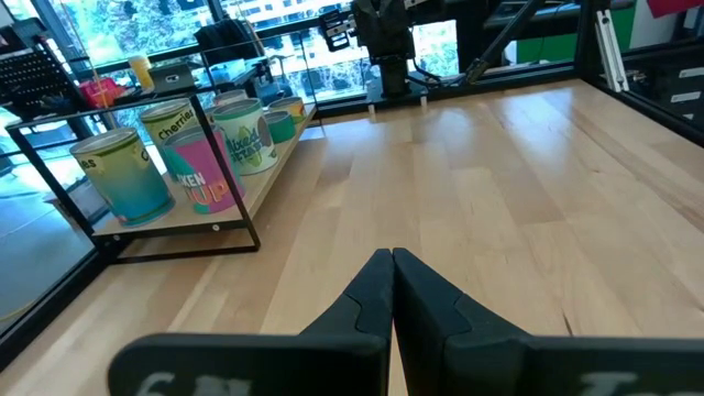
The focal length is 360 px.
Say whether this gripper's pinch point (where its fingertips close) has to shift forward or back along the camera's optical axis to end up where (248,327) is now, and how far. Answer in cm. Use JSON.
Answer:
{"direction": "forward", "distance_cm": 20.1}

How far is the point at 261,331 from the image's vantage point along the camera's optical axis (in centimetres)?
30.3

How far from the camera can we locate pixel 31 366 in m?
0.320

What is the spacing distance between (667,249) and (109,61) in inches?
132.53

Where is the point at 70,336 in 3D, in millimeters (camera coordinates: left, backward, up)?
(278, -344, -131)

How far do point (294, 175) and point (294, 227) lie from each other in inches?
5.66

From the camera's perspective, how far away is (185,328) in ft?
1.064

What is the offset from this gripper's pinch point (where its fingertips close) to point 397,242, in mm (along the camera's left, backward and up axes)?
(-34, -260, -23)

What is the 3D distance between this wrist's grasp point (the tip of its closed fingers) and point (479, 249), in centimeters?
25.2

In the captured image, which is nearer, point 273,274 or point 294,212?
point 273,274

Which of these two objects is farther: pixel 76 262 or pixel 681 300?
pixel 76 262

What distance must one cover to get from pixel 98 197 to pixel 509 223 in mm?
483

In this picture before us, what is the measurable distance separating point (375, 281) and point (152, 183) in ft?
1.346

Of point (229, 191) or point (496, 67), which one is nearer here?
point (229, 191)

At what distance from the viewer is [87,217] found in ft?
1.461

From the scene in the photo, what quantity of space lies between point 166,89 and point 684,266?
7.244ft

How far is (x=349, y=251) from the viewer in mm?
373

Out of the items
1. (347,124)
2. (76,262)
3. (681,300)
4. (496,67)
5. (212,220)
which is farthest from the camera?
(496,67)

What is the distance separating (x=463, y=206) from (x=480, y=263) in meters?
0.094

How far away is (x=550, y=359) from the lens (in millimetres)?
35

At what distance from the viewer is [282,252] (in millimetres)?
394

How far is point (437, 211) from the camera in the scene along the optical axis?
40.1 cm

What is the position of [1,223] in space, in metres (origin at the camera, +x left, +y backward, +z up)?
(2.733, -2.725, -0.171)

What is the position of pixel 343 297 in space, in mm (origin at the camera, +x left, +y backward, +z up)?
(2, -73, -20)

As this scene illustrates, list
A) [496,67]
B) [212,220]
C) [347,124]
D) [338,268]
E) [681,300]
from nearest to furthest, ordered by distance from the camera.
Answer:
[681,300] < [338,268] < [212,220] < [347,124] < [496,67]

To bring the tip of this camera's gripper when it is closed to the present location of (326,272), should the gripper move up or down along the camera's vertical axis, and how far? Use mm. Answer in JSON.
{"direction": "down", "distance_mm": 50}

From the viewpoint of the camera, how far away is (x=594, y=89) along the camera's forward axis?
61.6 cm
